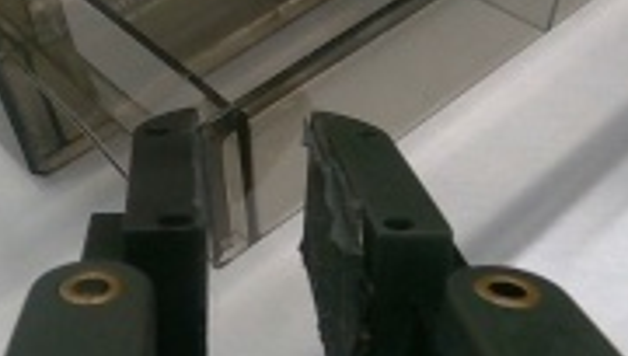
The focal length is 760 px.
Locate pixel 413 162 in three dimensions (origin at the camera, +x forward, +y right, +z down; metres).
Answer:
(0.180, 0.022, -0.004)

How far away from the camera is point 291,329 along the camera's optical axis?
0.15 m

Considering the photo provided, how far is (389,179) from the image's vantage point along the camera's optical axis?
9.2 cm

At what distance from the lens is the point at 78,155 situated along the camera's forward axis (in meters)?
0.18

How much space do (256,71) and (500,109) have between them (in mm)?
61

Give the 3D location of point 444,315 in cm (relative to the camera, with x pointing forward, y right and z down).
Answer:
(7.6, 1.2, 1.3)

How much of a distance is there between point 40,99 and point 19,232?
1.21 inches

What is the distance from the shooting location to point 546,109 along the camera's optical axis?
0.19 m

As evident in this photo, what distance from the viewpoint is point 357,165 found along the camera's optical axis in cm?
9.5

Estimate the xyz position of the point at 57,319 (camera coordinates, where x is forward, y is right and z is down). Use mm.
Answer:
(68, -24, 13)

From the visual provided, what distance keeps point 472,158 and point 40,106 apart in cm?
9.9

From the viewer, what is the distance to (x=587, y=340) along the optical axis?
0.07 meters

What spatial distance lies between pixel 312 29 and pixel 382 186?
0.12 metres

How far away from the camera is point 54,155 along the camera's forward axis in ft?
0.57

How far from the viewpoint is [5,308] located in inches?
5.99

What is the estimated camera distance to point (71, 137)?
177mm
